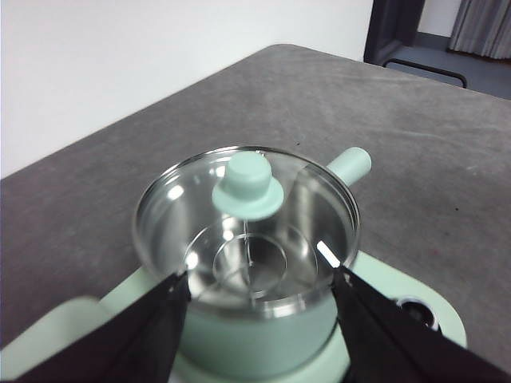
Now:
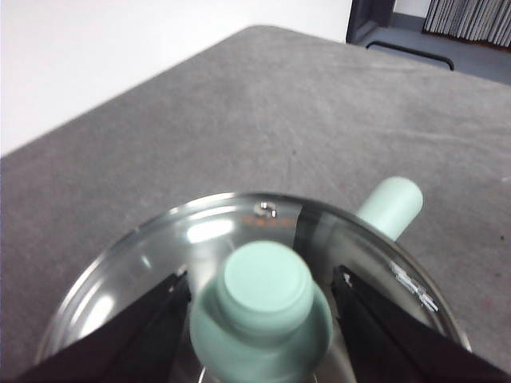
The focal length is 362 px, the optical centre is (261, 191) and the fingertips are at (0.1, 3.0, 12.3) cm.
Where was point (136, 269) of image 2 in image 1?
[191, 182]
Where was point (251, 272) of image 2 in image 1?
[242, 163]
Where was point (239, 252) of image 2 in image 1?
[237, 154]
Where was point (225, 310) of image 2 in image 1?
[228, 179]
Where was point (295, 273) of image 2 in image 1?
[263, 164]
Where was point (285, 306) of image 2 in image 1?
[256, 173]
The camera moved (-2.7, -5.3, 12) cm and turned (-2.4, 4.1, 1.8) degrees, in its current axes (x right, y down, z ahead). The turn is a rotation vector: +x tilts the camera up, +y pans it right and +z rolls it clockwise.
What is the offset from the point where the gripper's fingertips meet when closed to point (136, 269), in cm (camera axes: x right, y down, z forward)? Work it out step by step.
Same point in image 1: (191, 182)
Lens distortion: small
Without the rotation = (191, 182) rotated by (2.4, -4.1, -1.8) degrees = (163, 169)
Parallax in y = 169 − 269 = -100 px
Pixels from centre = 169 − 191 = -22 px
Depth = (focal length × move down − pixels from centre × move ahead) / parallax = (362 × (-5.3) − (-22) × 12) / (-100) = (-1918.6 − (-264)) / (-100) = -1654.6 / (-100) = 16.5 cm
Right of the camera = (x − centre x) × depth / focal length = (136 − 261) × 16.5 / 362 = -5.7 cm
Down from the camera = (y − centre y) × depth / focal length = (269 − 191) × 16.5 / 362 = 3.6 cm
From the fingertips = (right, down, depth) − fingertips = (-5.7, 3.6, 16.5) − (0.1, 3.0, 12.3) = (-5.8, 0.6, 4.2) cm
Between the fingers? no
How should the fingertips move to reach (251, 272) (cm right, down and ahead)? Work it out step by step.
Same point in image 1: (242, 163)
Lens distortion: small
Without the rotation = (242, 163) rotated by (2.4, -4.1, -1.8) degrees = (215, 148)
Parallax in y = 148 − 272 = -124 px
Pixels from centre = 148 − 191 = -43 px
Depth = (focal length × move down − pixels from centre × move ahead) / parallax = (362 × (-5.3) − (-43) × 12) / (-124) = (-1918.6 − (-516)) / (-124) = -1402.6 / (-124) = 11.3 cm
Right of the camera = (x − centre x) × depth / focal length = (251 − 261) × 11.3 / 362 = -0.3 cm
Down from the camera = (y − centre y) × depth / focal length = (272 − 191) × 11.3 / 362 = 2.5 cm
From the fingertips = (right, down, depth) − fingertips = (-0.3, 2.5, 11.3) − (0.1, 3.0, 12.3) = (-0.4, -0.5, -1.0) cm
Between the fingers? yes
